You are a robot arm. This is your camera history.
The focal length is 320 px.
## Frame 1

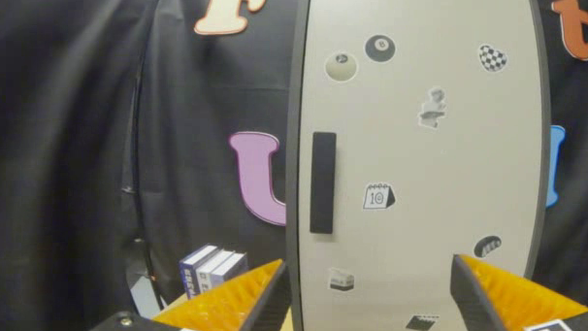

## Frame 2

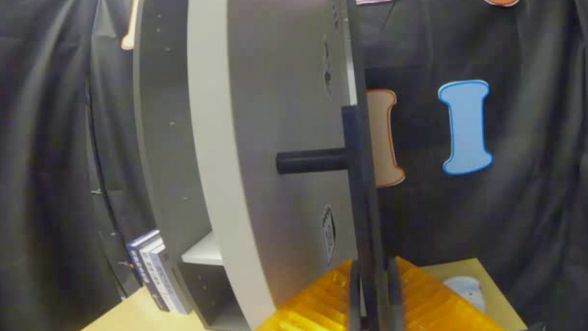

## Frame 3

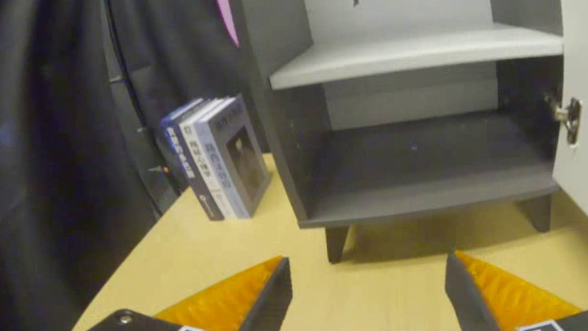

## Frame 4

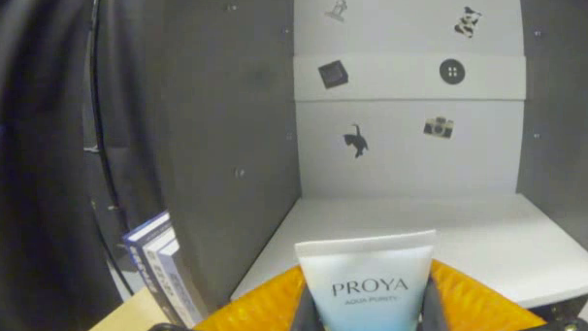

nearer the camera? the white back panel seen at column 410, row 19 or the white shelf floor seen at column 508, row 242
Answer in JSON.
{"value": "white shelf floor"}

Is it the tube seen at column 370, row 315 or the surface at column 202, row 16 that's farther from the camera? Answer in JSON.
{"value": "surface at column 202, row 16"}

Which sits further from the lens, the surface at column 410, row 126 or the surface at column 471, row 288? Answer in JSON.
{"value": "surface at column 410, row 126"}

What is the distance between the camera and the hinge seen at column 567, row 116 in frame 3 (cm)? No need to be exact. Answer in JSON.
{"value_cm": 25}

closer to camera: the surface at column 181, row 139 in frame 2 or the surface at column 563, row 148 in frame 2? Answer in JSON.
{"value": "surface at column 181, row 139 in frame 2"}

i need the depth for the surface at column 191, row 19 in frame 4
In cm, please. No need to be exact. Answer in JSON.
{"value_cm": 20}

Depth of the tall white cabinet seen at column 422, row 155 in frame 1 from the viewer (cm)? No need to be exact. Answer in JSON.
{"value_cm": 39}

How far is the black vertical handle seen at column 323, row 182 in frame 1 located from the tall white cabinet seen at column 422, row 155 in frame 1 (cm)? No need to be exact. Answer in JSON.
{"value_cm": 14}

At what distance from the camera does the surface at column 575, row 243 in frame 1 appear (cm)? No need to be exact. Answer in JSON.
{"value_cm": 77}

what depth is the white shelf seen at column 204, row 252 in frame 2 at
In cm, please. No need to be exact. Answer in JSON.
{"value_cm": 57}

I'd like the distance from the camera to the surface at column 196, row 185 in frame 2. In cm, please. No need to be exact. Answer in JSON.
{"value_cm": 64}

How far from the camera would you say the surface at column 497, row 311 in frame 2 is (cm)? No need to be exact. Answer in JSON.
{"value_cm": 55}

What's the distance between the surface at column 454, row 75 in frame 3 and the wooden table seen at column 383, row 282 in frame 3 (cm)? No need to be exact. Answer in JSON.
{"value_cm": 43}

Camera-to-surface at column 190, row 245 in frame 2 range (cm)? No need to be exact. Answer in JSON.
{"value_cm": 60}

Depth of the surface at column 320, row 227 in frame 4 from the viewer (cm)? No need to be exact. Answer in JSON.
{"value_cm": 39}

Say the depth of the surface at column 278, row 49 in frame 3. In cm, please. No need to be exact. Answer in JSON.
{"value_cm": 36}

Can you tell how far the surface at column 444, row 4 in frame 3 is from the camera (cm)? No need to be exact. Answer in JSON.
{"value_cm": 46}

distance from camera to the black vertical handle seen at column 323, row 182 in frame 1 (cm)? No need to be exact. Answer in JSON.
{"value_cm": 41}

